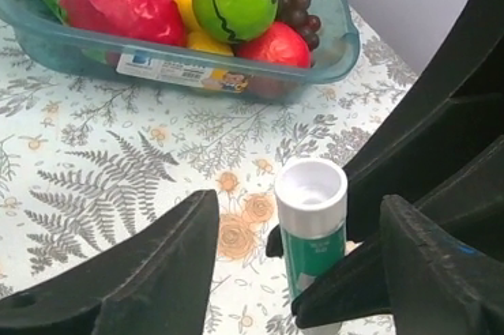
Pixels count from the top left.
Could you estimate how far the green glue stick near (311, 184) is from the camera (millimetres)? The camera is 148 mm from the green glue stick near (311, 184).
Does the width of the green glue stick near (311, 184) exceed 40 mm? No
